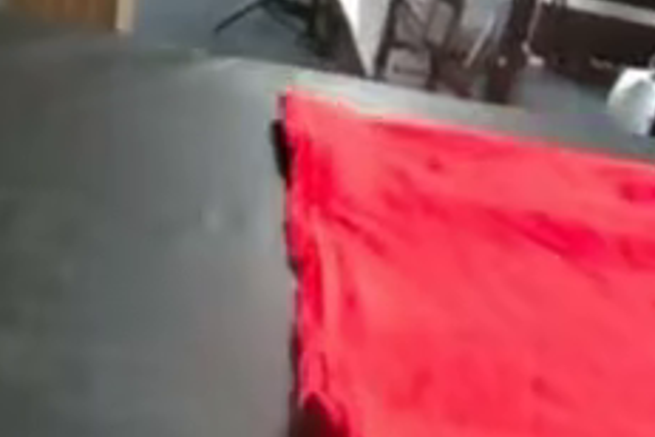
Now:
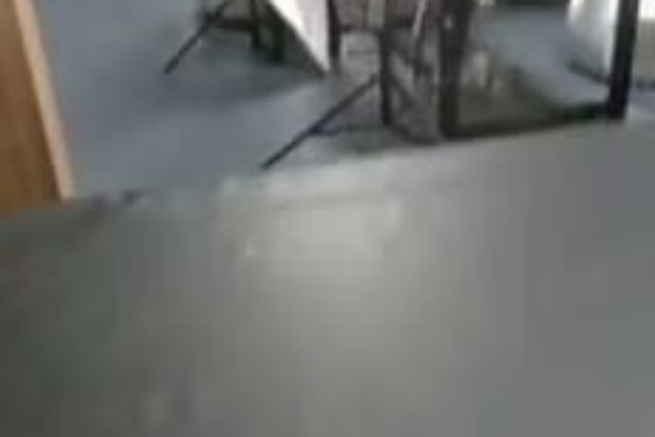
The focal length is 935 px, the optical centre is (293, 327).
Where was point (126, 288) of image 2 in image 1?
[196, 121]
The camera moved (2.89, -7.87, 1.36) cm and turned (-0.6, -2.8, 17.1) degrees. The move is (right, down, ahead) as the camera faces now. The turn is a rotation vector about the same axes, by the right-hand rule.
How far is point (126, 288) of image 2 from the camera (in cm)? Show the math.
In image 1: (196, 121)
Lens distortion: small
With the camera's turn undone = (196, 121) rotated by (0.6, 2.8, -17.1) degrees = (184, 143)
Parallax in y = 143 - 288 = -145 px
Pixels from centre = 143 - 327 = -184 px
Depth = (focal length * move down - pixels from centre * move ahead) / parallax = (935 * (-7.87) - (-184) * 1.36) / (-145) = (-7358.45 - (-250.24)) / (-145) = -7108.21 / (-145) = 49.0 cm
